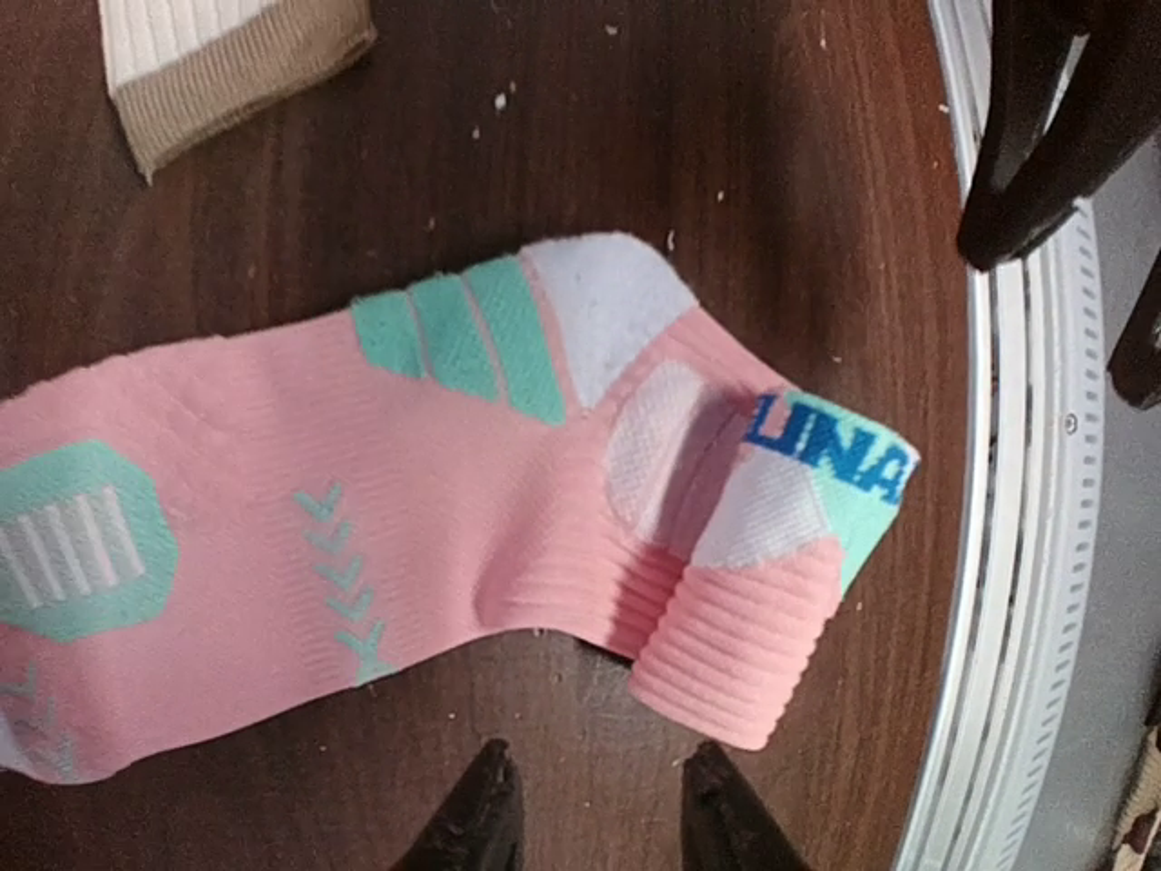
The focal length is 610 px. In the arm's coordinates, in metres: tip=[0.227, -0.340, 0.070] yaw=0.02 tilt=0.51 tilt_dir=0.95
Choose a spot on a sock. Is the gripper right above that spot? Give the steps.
Sock: pixel (251, 525)
Where the gripper would land: (524, 647)
Gap right in the image: about -0.066 m
Gap up in the image: about 0.035 m
Image right, in the arm's axes = (cos(yaw), sin(yaw)) = (cos(0.02), sin(0.02)) = (1.000, 0.020)
Image up, in the arm's axes = (-sin(yaw), cos(yaw)) = (-0.020, 1.000)
Move = gap right * image right + gap up * image up = -0.066 * (1.000, 0.020) + 0.035 * (-0.020, 1.000) = (-0.067, 0.034) m
Target = tip + move = (0.227, -0.340) + (-0.067, 0.034) = (0.160, -0.306) m
Length of the move = sqrt((-0.067)^2 + 0.034^2) = 0.075 m
Lined up (within 0.02 m)? 0.075 >= 0.02, so no
